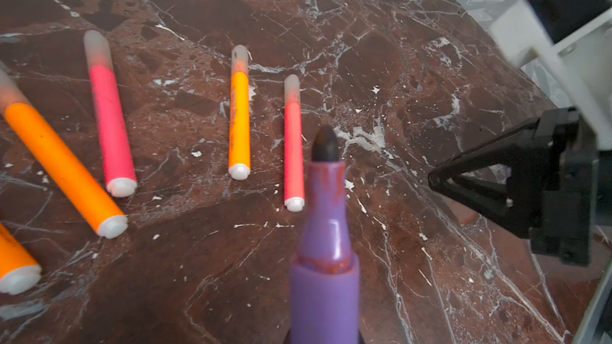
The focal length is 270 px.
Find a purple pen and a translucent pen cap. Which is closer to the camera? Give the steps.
Purple pen: pixel (325, 262), depth ≈ 5.2 cm
Translucent pen cap: pixel (12, 97), depth ≈ 16.4 cm
Comparison: 5.2 < 16.4
Closer to the camera: purple pen
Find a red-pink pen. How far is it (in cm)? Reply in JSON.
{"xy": [112, 133], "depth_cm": 17.4}
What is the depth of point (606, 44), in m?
0.138
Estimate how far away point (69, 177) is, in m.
0.154
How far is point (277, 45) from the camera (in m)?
0.298
